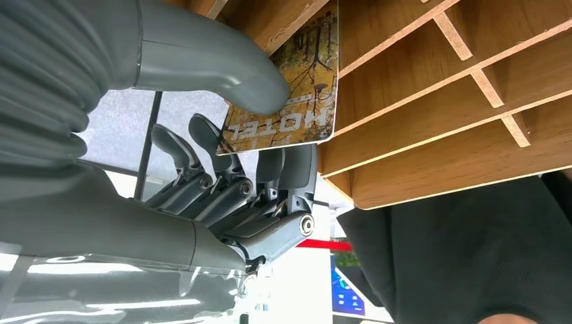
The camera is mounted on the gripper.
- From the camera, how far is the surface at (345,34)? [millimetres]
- ~106 millimetres
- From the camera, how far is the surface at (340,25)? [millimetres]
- ~109 millimetres
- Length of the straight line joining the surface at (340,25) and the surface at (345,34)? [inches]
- ~0.2 inches
